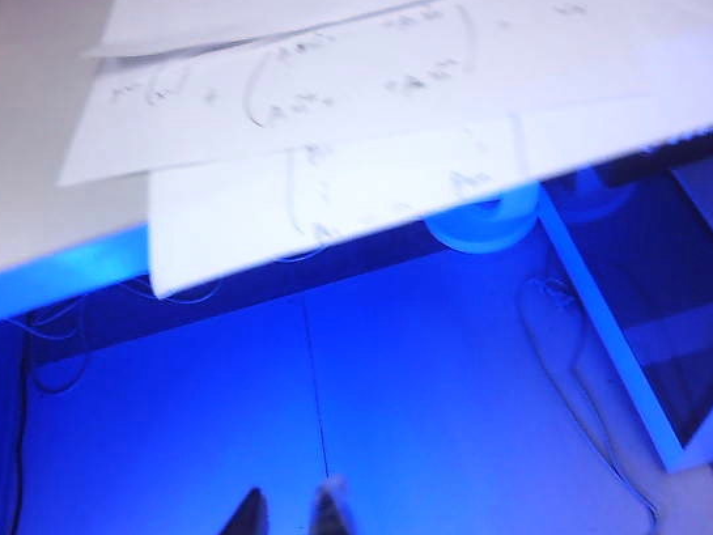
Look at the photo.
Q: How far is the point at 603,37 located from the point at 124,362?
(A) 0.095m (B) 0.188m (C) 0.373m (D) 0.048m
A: C
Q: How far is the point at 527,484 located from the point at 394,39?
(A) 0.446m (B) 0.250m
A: B
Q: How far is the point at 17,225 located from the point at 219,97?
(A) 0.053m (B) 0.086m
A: B
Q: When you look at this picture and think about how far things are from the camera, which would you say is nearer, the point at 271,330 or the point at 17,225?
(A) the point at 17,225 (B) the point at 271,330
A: A
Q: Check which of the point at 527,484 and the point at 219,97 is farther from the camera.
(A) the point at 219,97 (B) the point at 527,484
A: B
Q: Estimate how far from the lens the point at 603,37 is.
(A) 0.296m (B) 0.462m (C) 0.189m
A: C
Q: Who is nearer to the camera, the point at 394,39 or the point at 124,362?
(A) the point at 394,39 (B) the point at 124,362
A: A
